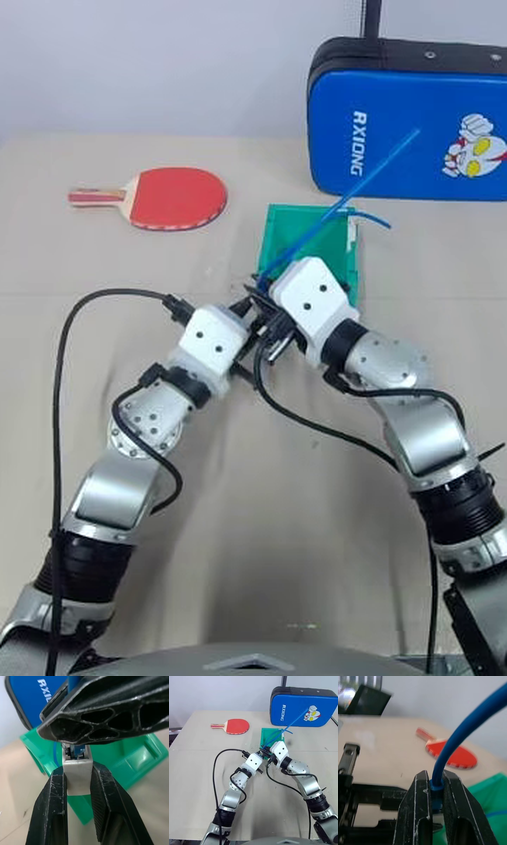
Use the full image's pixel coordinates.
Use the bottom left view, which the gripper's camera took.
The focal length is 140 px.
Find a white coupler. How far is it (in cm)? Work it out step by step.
Location: (76, 772)
Edges: (64, 769), (92, 768)
Apparent span = √((92 − 64)² + (769 − 768)²) = 28 px
Actual span ≈ 1.7 cm
Depth = focal length × actual span ÷ apparent span = 140 × 1.7 ÷ 28 = 8.5 cm
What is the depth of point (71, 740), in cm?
6.3
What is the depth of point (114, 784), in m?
0.066
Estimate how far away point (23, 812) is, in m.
0.207
